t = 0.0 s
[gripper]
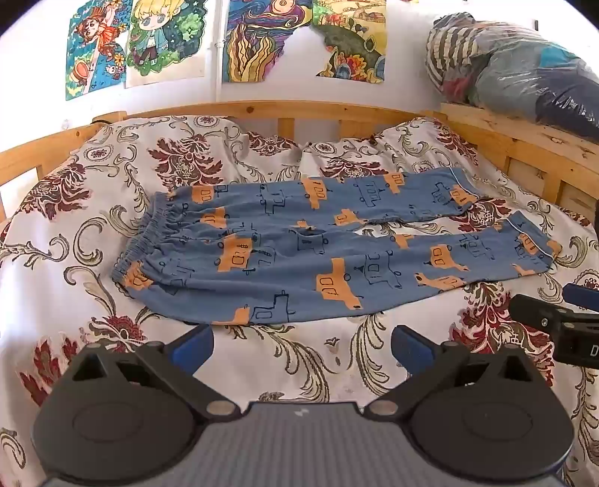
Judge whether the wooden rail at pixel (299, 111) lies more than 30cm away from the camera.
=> Yes
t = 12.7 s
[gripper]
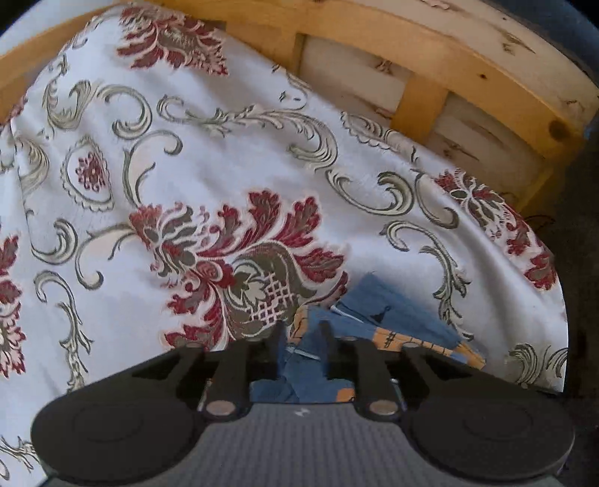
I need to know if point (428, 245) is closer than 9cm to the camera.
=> No
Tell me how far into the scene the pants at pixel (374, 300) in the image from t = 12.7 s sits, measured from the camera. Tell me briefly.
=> It's 17.6cm away.
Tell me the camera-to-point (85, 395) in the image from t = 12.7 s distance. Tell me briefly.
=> That's 5.1cm.
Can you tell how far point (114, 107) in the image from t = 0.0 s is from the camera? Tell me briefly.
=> 63.1cm, roughly.
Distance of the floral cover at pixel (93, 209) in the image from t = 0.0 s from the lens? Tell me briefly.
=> I'd estimate 28.5cm.
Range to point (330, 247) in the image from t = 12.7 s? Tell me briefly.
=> That's 18.5cm.
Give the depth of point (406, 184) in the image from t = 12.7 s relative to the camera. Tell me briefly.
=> It's roughly 20.3cm from the lens.
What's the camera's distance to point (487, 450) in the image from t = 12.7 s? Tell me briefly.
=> It's roughly 3.8cm from the lens.
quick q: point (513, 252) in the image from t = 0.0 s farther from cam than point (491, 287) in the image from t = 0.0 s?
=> Yes
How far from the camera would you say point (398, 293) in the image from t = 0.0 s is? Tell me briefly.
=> 29.8cm.
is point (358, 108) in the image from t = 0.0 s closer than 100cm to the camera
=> Yes
